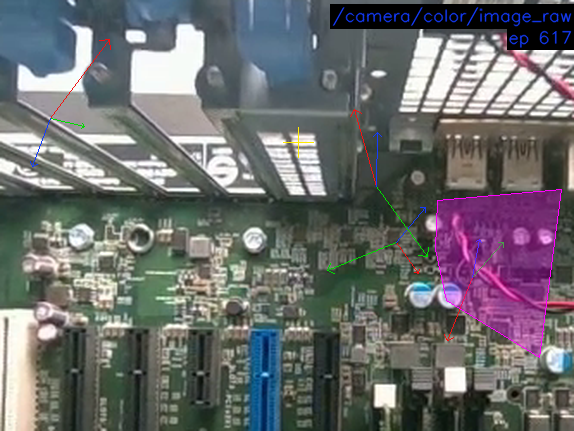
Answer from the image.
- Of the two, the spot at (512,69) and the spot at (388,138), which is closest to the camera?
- Should be the spot at (512,69).
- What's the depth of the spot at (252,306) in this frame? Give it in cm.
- I'd say 23.2 cm.
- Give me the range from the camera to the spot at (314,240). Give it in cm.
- I'd estimate 23.3 cm.
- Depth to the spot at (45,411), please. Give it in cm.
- Depth: 23.3 cm.
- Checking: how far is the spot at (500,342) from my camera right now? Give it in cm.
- 22.1 cm or so.
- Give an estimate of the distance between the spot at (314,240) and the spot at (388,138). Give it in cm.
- About 4.6 cm.
